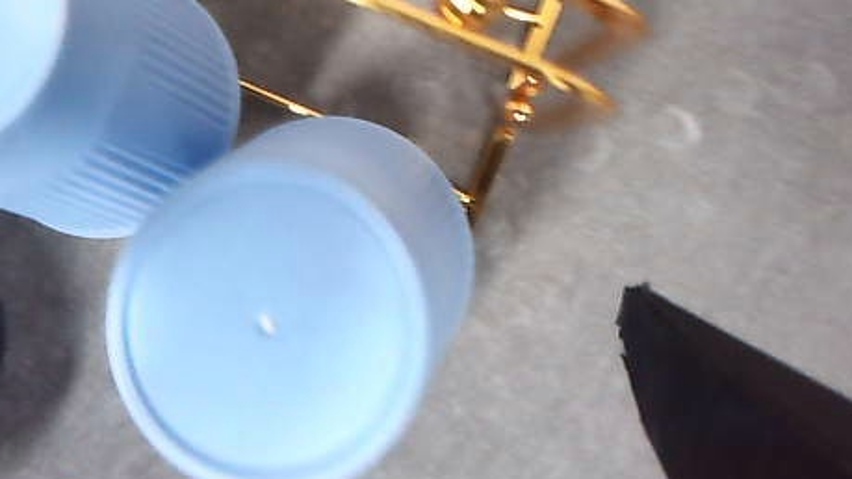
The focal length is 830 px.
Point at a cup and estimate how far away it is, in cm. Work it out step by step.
Position in the image: (286, 299)
Edges: (178, 188), (409, 419)
Size in pixels = √((409 − 178)² + (419 − 188)²) = 327 px
Real size ≈ 5.5 cm
Depth = focal length × real size / size in pixels = 830 × 5.5 / 327 = 14.0 cm
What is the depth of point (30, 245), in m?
0.304
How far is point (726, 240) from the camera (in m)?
0.268
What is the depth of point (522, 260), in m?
0.278
